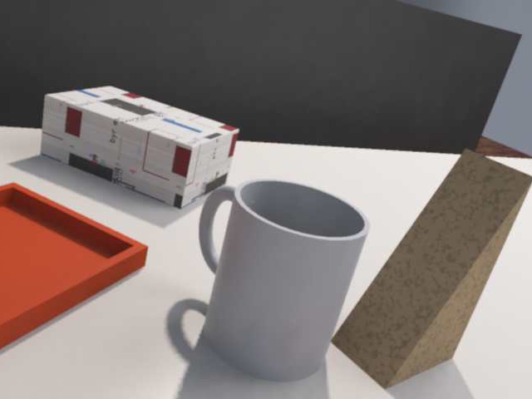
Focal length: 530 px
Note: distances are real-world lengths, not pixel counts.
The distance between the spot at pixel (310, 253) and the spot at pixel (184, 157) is 22.5 cm.
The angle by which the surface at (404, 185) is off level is 0°.
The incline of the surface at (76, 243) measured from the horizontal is 0°.
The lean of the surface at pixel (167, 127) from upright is 90°.
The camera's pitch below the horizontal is 21°.
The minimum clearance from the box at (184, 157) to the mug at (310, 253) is 11.2 cm.
